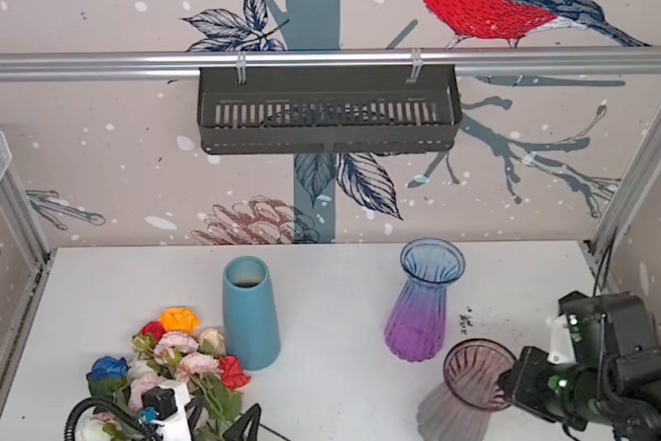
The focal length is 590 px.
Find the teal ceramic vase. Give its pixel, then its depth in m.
(253, 322), 0.933 m
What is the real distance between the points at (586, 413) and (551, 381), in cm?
5.5
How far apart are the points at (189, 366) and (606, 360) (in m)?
0.618
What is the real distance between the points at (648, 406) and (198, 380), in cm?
64.6
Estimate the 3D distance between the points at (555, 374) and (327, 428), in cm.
43.3
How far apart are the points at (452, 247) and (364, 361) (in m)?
0.270
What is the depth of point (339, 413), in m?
1.001
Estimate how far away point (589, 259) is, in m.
1.267
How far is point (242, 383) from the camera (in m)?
0.991
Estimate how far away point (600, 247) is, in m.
1.273
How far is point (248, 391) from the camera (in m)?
1.022
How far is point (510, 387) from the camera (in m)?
0.647
